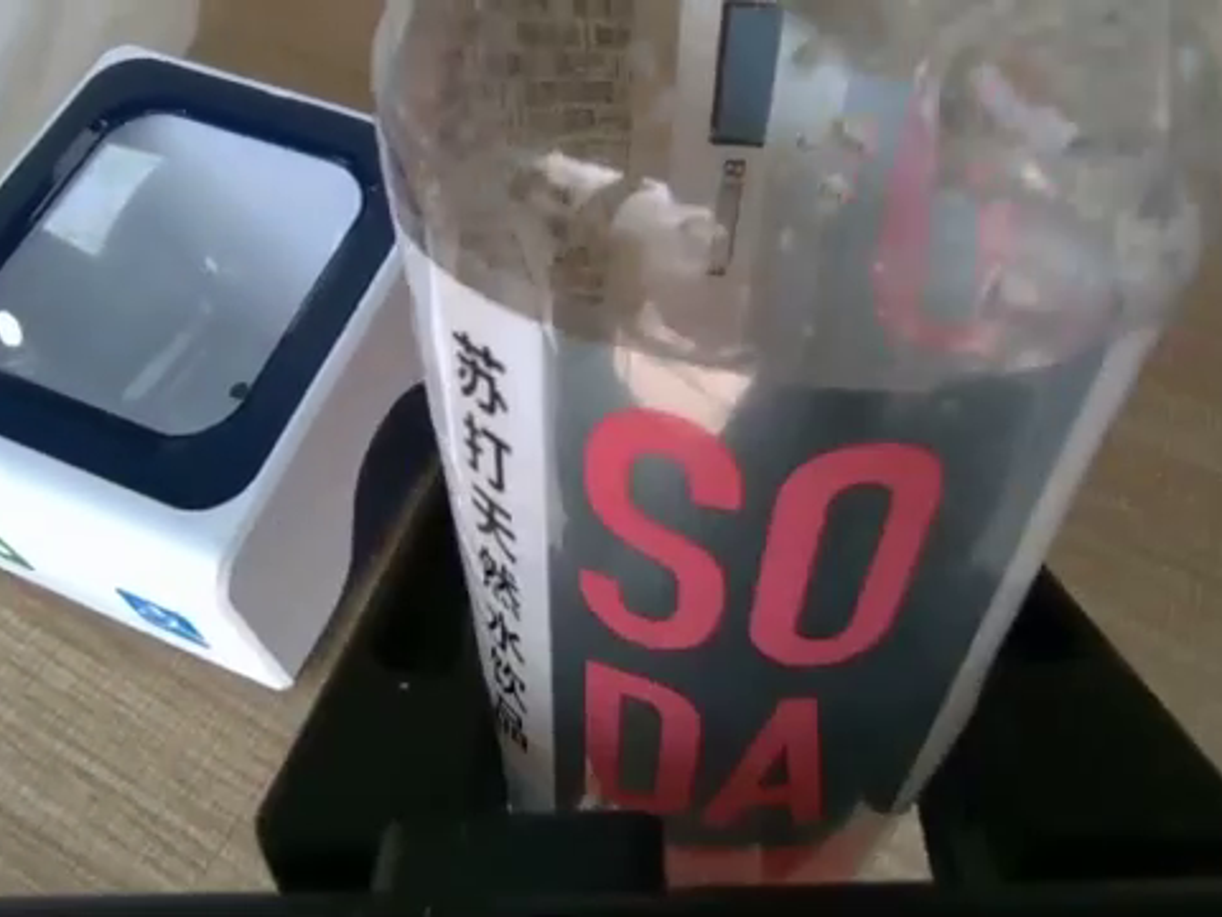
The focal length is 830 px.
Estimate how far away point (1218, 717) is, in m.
0.189
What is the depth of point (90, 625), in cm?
18.8
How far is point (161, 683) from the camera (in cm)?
18.3
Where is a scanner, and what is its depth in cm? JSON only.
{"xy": [133, 485], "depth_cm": 14.1}
